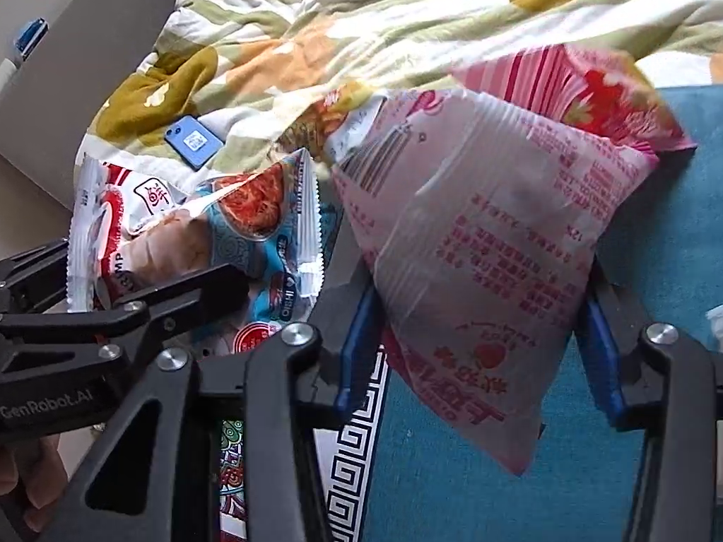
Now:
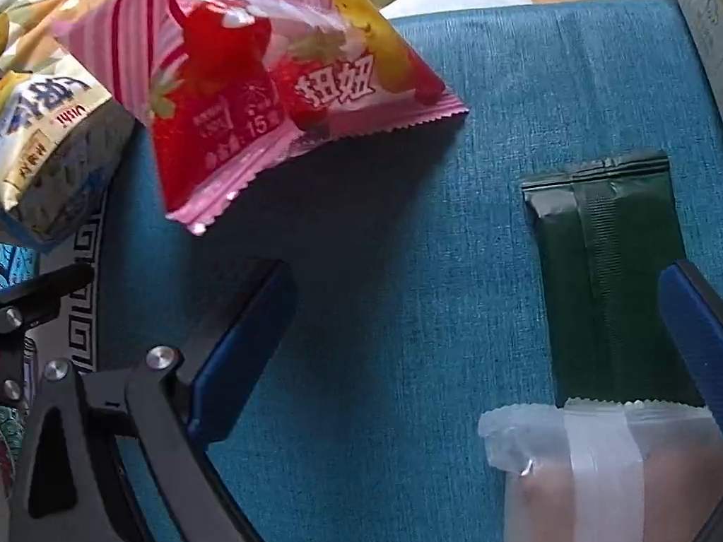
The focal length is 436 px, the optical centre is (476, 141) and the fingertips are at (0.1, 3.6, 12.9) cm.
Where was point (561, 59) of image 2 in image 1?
out of view
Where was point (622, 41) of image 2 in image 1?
out of view
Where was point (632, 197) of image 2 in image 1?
out of view
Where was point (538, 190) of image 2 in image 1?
out of view
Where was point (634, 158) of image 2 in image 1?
out of view
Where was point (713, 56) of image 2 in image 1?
out of view
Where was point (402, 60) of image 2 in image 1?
[665, 113]
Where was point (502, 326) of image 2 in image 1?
[718, 264]
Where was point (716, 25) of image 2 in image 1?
out of view
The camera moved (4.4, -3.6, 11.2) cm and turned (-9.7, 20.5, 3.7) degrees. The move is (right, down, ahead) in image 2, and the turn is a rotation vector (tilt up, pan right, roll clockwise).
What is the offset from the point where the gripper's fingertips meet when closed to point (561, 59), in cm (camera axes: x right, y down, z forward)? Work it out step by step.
Same point in image 1: out of view, so can't triangulate
Depth ≈ 16.9 cm
Right of the camera ≈ 3.4 cm
Down from the camera ≈ -3.3 cm
From the fingertips = (right, down, depth) − fingertips = (3.4, -3.3, 16.9) − (0.1, 3.6, 12.9) = (3.3, -6.9, 4.0) cm
If I closed now, would that point be between the fingertips? no
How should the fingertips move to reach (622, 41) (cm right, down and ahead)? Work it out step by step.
Same point in image 1: out of view, so can't triangulate
Depth ≈ 17.1 cm
Right of the camera ≈ 6.1 cm
Down from the camera ≈ -4.2 cm
From the fingertips = (right, down, depth) − fingertips = (6.1, -4.2, 17.1) − (0.1, 3.6, 12.9) = (6.0, -7.8, 4.2) cm
If I closed now, would that point be between the fingertips? no
